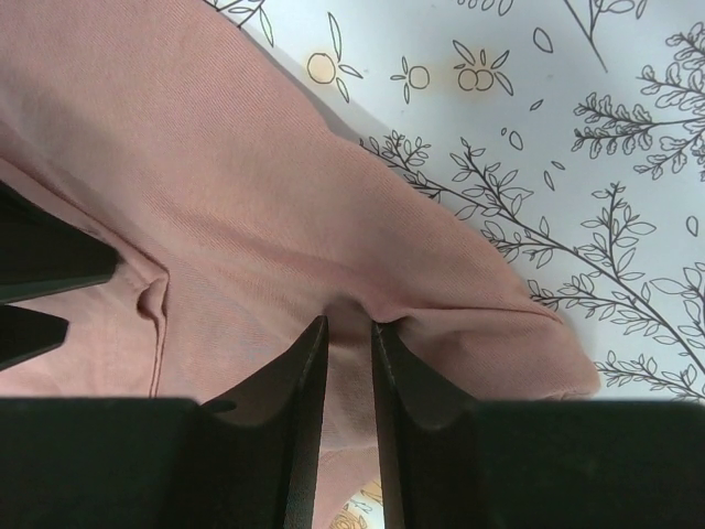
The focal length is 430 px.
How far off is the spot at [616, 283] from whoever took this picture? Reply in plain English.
Around 123 millimeters.

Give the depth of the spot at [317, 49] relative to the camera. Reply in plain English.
Estimated at 119 millimeters.

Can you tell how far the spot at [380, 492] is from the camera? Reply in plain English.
I'd estimate 195 millimeters.

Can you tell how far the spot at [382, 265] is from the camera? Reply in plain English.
135 millimeters, roughly.

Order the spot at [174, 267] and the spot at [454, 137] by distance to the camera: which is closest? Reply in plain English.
Going with the spot at [454, 137].

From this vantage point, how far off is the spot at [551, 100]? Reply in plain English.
About 108 millimeters from the camera.

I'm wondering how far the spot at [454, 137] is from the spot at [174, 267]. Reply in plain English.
It comes to 112 millimeters.

